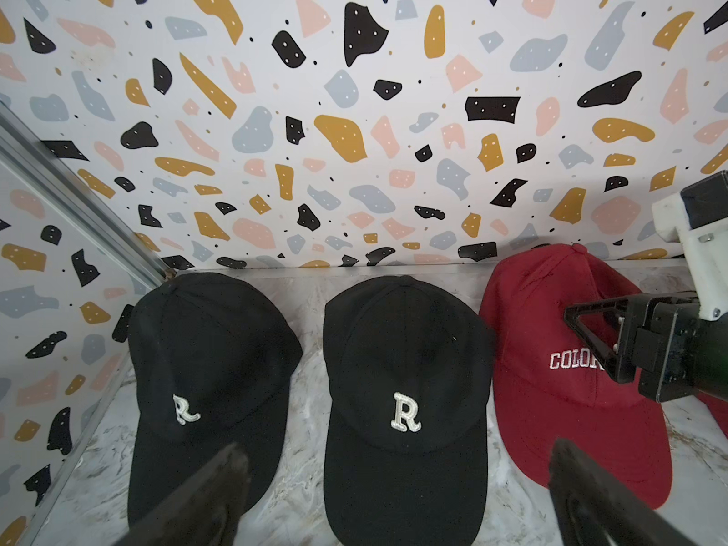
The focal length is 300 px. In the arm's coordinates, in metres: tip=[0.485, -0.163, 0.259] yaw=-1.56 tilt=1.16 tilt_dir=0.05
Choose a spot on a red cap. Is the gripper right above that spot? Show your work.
Red cap: pixel (557, 396)
Going straight down, the gripper lands at: (418, 516)
Gap right in the picture ≈ 0.140 m
Gap up in the picture ≈ 0.086 m
Picture right, in the arm's axes = (cos(yaw), sin(yaw)) = (cos(-1.56), sin(-1.56)) = (0.011, -1.000)
Picture up, in the arm's axes = (-sin(yaw), cos(yaw)) = (1.000, 0.011)
Move = gap right × picture right + gap up × picture up = 0.140 × (0.011, -1.000) + 0.086 × (1.000, 0.011) = (0.088, -0.139) m
Goal = tip + move = (0.485, -0.163) + (0.088, -0.139) = (0.573, -0.302) m
Distance to move = √(0.088² + (-0.139)²) = 0.165 m
Lined up (within 0.02 m)? 0.165 ≥ 0.02, so no
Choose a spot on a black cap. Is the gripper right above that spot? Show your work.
Black cap: pixel (214, 344)
Going straight down, the gripper lands at: (418, 516)
Gap right in the picture ≈ -0.198 m
Gap up in the picture ≈ 0.130 m
Picture right, in the arm's axes = (cos(yaw), sin(yaw)) = (cos(-1.56), sin(-1.56)) = (0.011, -1.000)
Picture up, in the arm's axes = (-sin(yaw), cos(yaw)) = (1.000, 0.011)
Move = gap right × picture right + gap up × picture up = -0.198 × (0.011, -1.000) + 0.130 × (1.000, 0.011) = (0.128, 0.199) m
Goal = tip + move = (0.485, -0.163) + (0.128, 0.199) = (0.613, 0.036) m
Distance to move = √(0.128² + 0.199²) = 0.237 m
Lined up (within 0.02 m)? 0.237 ≥ 0.02, so no
